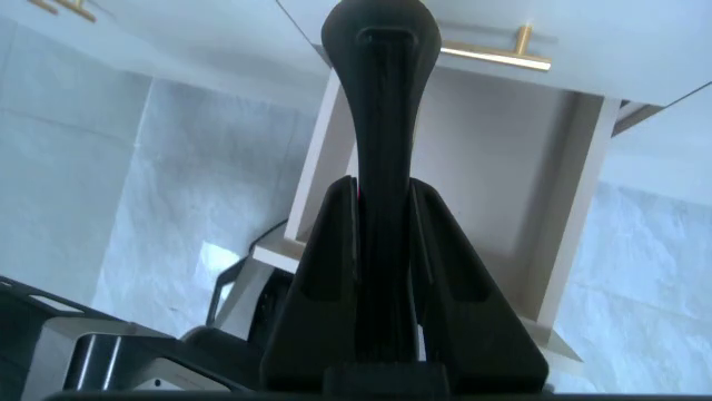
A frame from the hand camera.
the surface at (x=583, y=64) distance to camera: 0.378 metres
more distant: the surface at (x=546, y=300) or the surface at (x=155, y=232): the surface at (x=155, y=232)
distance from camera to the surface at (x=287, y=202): 1.090 metres
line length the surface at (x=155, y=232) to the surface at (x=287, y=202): 0.510 metres
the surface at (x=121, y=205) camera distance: 1.274 metres
